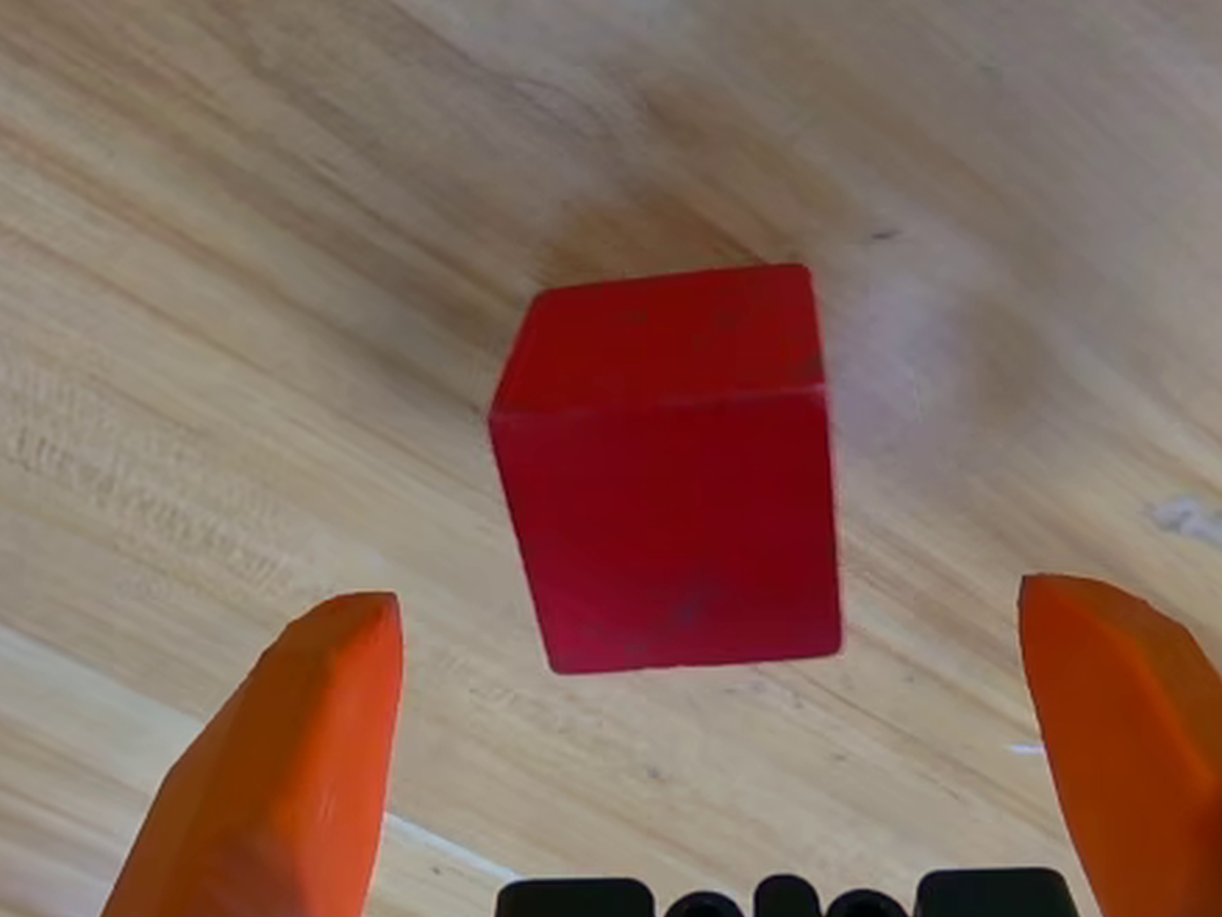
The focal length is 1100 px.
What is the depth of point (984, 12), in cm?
13.4
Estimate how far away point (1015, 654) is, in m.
0.192
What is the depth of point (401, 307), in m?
0.162
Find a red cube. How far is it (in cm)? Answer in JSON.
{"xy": [673, 471], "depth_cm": 12.7}
